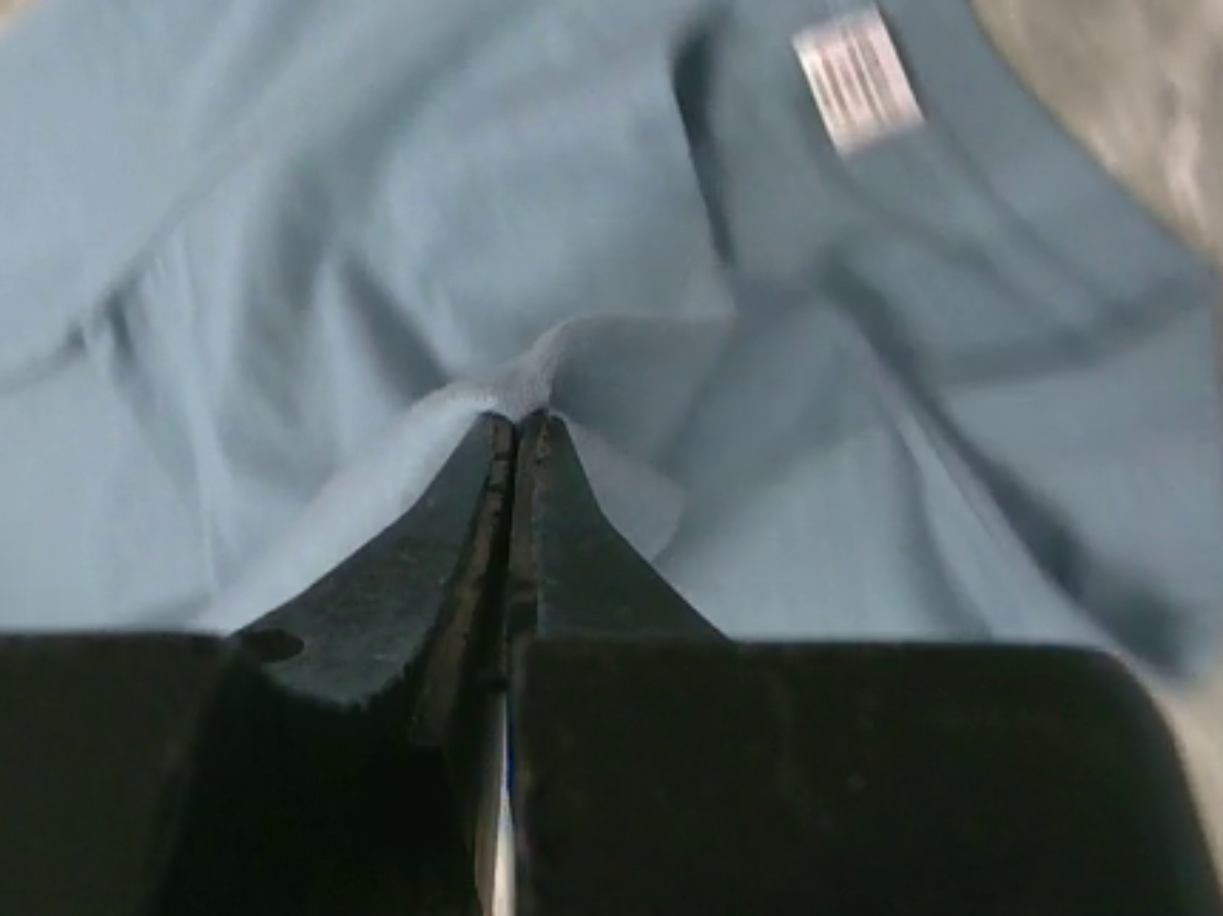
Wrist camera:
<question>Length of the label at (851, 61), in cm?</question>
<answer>2.9 centimeters</answer>
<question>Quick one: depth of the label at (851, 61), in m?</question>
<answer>0.263 meters</answer>
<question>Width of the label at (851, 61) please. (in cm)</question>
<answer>2.1 centimeters</answer>
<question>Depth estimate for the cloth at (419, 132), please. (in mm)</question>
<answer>308 millimeters</answer>
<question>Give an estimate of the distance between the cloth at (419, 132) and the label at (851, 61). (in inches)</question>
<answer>4.6 inches</answer>
